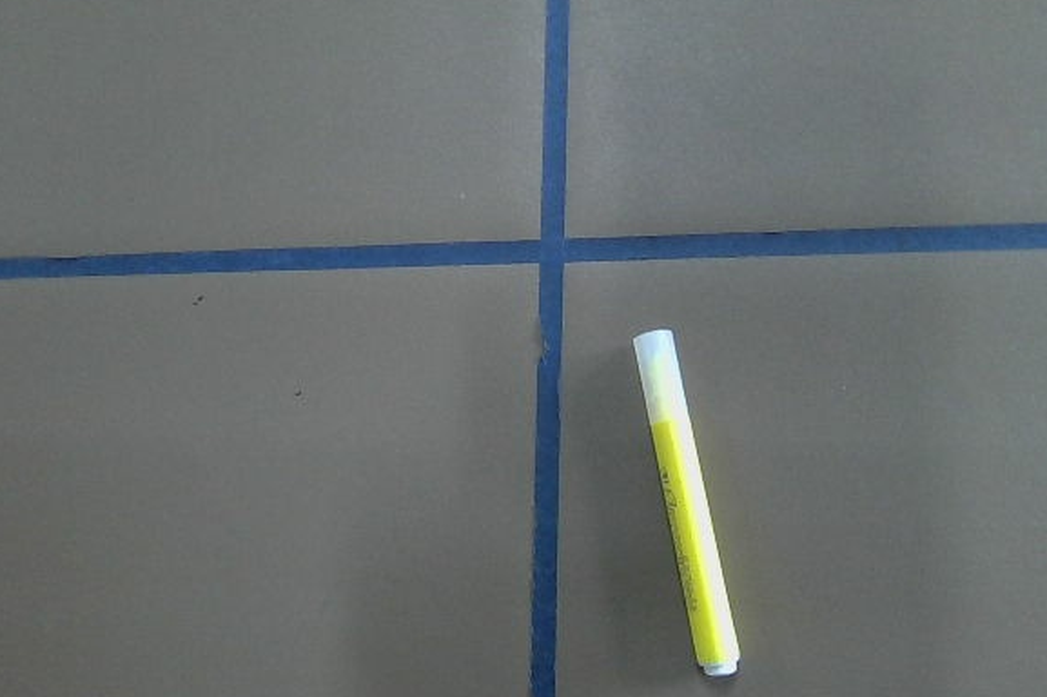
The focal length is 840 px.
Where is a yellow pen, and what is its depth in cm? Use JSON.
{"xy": [695, 545], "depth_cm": 31.9}
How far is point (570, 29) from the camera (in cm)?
36.2
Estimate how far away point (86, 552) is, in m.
0.374
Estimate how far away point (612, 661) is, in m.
0.331
